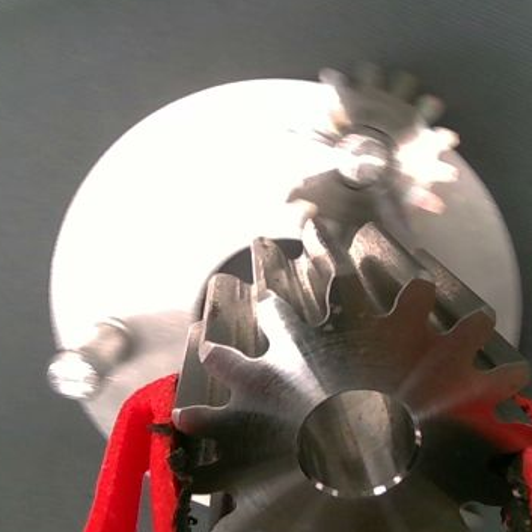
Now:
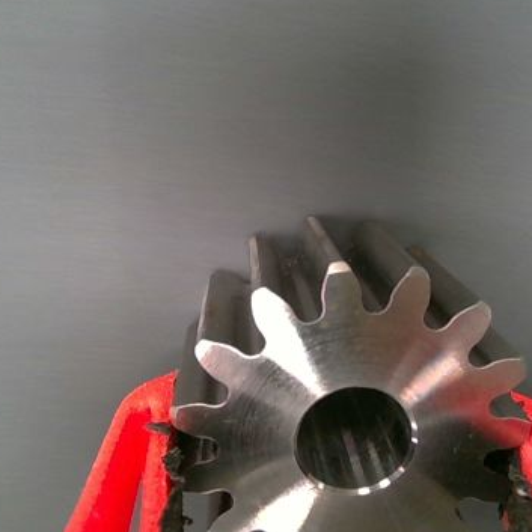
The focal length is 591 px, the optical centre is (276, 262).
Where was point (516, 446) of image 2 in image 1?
on the gripper
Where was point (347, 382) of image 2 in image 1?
moved
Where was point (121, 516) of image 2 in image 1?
on the gripper
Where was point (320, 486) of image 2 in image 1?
moved
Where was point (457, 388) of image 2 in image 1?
moved
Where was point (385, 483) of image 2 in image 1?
moved
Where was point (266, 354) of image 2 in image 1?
moved
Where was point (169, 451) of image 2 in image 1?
on the gripper
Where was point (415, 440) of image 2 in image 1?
moved
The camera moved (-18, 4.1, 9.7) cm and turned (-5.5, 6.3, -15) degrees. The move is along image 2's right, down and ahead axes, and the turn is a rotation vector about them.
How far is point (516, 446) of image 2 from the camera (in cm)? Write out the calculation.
Same point in image 1: it moves with the camera, so can't triangulate
Depth ≈ 7.9 cm
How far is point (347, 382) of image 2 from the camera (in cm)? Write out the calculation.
Same point in image 1: it moved, so can't triangulate
Depth ≈ 7.5 cm
